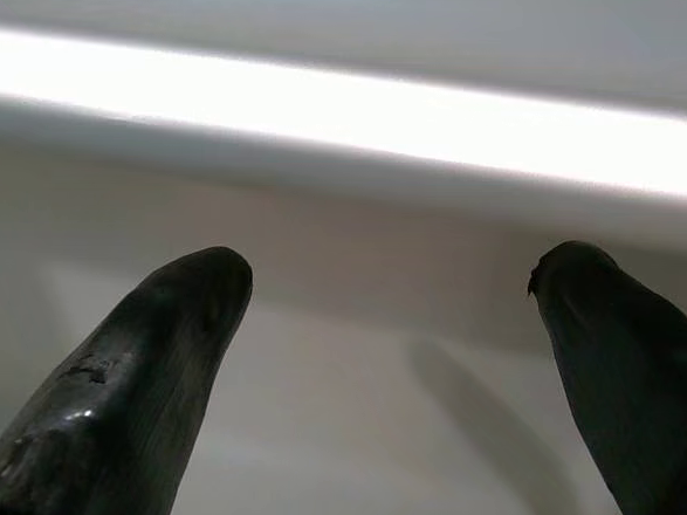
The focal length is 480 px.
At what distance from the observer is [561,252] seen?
8.9 centimetres

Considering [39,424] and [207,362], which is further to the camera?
[207,362]

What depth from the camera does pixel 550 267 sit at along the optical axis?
9.0 centimetres

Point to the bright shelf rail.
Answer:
(352, 104)

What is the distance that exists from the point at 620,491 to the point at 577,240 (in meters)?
0.045

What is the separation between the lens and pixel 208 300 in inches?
3.14

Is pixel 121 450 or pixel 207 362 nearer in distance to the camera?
pixel 121 450

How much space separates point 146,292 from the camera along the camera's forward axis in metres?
0.072

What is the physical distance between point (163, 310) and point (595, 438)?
71 millimetres

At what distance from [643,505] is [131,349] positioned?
2.87 inches

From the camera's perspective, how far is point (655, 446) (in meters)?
0.063

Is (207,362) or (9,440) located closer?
(9,440)

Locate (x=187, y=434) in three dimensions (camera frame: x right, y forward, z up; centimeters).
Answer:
(-2.5, 7.4, -2.8)

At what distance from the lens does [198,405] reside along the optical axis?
78mm

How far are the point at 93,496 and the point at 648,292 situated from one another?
8.2 centimetres

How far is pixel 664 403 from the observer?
62 mm

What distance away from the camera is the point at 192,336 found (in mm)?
72

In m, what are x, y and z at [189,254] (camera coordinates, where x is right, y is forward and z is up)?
(-0.030, 0.092, 0.001)
